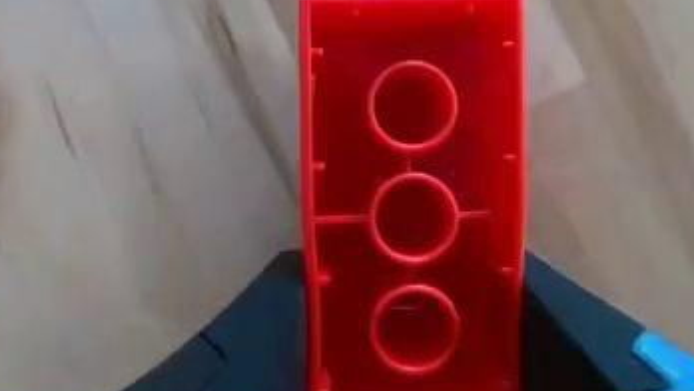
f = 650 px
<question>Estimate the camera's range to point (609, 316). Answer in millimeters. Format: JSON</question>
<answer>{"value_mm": 82}</answer>
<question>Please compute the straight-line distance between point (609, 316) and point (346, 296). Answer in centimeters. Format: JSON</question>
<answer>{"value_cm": 3.6}</answer>
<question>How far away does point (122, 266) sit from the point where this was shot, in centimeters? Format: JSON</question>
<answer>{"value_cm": 12.2}</answer>
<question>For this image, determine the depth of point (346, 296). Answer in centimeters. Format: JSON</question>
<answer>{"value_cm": 9.5}</answer>
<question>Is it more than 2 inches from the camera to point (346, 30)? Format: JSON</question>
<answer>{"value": true}</answer>
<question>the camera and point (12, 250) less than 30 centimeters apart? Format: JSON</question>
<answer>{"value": true}</answer>
